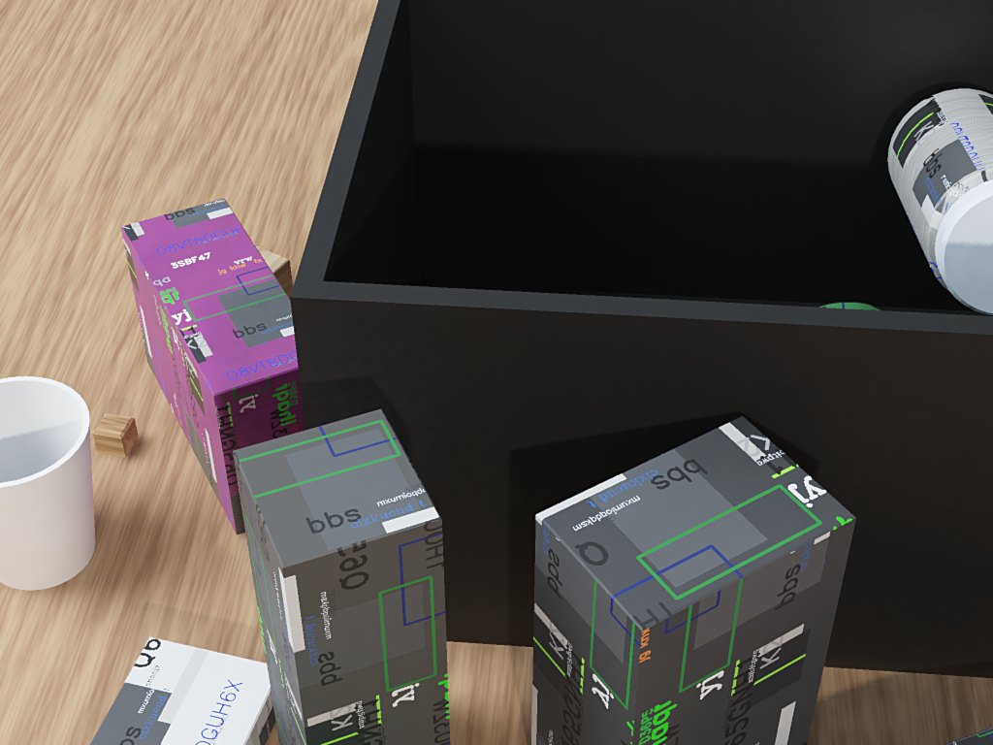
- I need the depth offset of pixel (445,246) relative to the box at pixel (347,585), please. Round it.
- 40 centimeters
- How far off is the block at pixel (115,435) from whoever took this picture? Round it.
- 88 centimeters
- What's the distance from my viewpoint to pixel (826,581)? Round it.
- 64 centimeters
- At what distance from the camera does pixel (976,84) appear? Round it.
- 88 centimeters
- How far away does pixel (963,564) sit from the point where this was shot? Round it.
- 72 centimeters
